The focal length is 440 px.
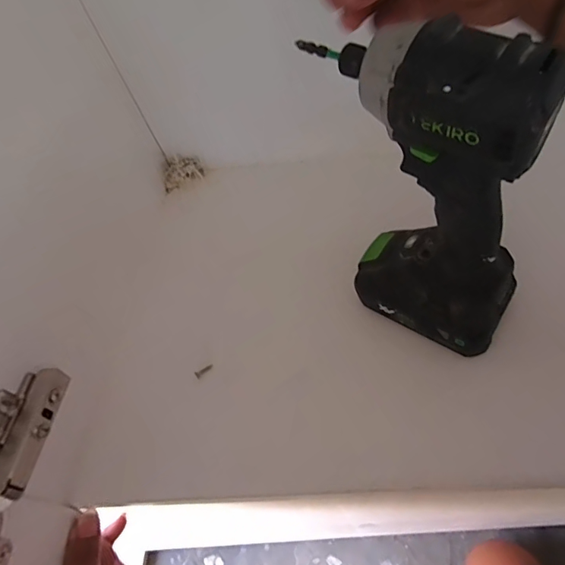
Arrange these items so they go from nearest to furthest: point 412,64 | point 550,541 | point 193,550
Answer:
point 412,64, point 550,541, point 193,550

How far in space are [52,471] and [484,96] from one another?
0.363 metres

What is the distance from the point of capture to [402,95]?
0.650ft

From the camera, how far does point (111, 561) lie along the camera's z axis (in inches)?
15.22

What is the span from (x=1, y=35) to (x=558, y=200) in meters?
0.467

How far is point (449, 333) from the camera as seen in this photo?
0.327 m

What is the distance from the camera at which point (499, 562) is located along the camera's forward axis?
66.3 centimetres

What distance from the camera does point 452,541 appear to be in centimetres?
77.6

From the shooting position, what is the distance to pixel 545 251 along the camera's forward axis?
0.403 meters

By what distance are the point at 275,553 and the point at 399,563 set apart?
0.711ft

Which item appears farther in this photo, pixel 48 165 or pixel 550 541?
pixel 550 541

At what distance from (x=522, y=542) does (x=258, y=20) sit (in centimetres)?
88.9

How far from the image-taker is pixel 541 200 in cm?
37.9

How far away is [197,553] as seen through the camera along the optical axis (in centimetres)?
86.9

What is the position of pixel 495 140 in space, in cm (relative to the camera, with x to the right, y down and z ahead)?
(9.8, -6.6, 18.2)

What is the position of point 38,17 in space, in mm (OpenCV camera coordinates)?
(-179, -203, 343)

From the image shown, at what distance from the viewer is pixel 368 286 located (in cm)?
36.6

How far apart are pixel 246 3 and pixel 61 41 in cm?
17.9

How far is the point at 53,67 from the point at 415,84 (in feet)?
0.966

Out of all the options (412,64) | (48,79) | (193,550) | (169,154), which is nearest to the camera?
(412,64)

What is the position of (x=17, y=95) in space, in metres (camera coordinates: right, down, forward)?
(-0.187, -0.139, 0.338)

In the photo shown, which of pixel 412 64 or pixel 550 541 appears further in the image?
pixel 550 541

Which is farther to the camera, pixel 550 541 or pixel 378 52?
pixel 550 541
